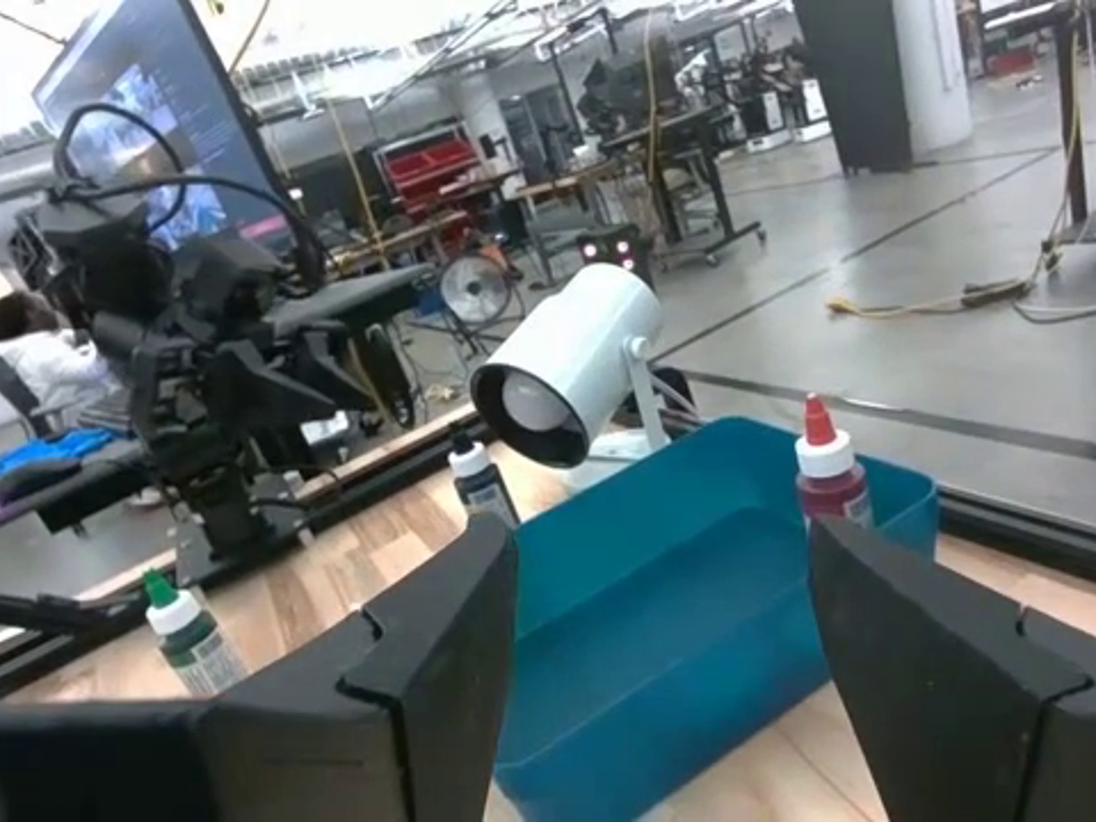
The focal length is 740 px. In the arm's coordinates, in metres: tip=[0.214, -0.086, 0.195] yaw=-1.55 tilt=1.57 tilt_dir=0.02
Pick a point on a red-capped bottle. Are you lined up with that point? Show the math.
Red-capped bottle: pixel (832, 476)
Spot straight below the gripper: below the image
Gap right in the image ≈ 0.079 m
Gap up in the image ≈ 0.244 m
Image right, in the arm's axes = (cos(yaw), sin(yaw)) = (cos(-1.55), sin(-1.55)) = (0.021, -1.000)
Image up, in the arm's axes = (-sin(yaw), cos(yaw)) = (1.000, 0.021)
Move = gap right × image right + gap up × image up = 0.079 × (0.021, -1.000) + 0.244 × (1.000, 0.021) = (0.246, -0.074) m
Goal = tip + move = (0.214, -0.086) + (0.246, -0.074) = (0.460, -0.160) m
Distance to move = √(0.246² + (-0.074)²) = 0.257 m
Lined up (within 0.02 m)? 0.257 ≥ 0.02, so no
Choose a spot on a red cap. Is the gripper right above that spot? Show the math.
Red cap: pixel (816, 418)
Spot straight below the gripper: below the image
Gap right in the image ≈ 0.078 m
Gap up in the image ≈ 0.253 m
Image right, in the arm's axes = (cos(yaw), sin(yaw)) = (cos(-1.55), sin(-1.55)) = (0.021, -1.000)
Image up, in the arm's axes = (-sin(yaw), cos(yaw)) = (1.000, 0.021)
Move = gap right × image right + gap up × image up = 0.078 × (0.021, -1.000) + 0.253 × (1.000, 0.021) = (0.255, -0.073) m
Goal = tip + move = (0.214, -0.086) + (0.255, -0.073) = (0.469, -0.159) m
Distance to move = √(0.255² + (-0.073)²) = 0.265 m
Lined up (within 0.02 m)? 0.265 ≥ 0.02, so no
